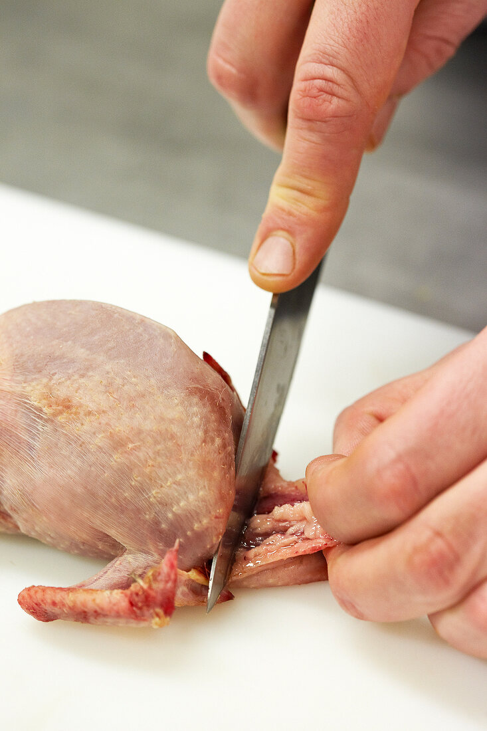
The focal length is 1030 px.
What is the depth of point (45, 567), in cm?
27.1
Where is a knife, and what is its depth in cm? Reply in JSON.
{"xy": [262, 417], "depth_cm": 26.8}
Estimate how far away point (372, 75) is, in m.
0.271
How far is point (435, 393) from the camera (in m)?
0.221
